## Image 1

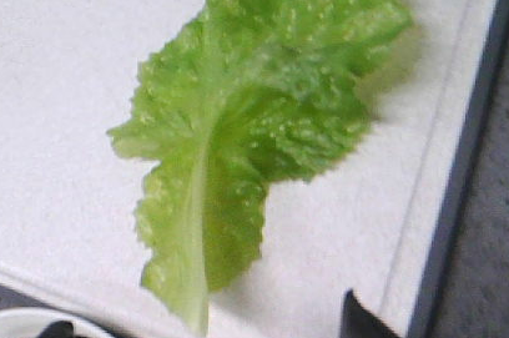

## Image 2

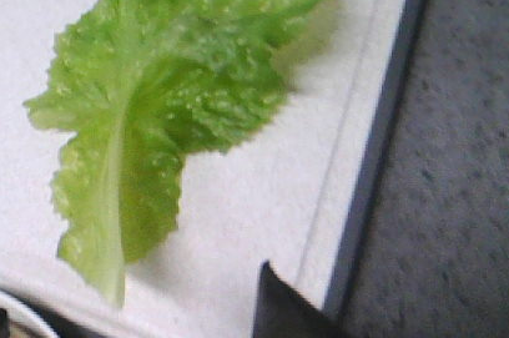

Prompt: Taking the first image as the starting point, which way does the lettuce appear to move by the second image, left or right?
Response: left

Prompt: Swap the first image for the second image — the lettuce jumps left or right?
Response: left

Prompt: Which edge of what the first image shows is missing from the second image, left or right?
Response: left

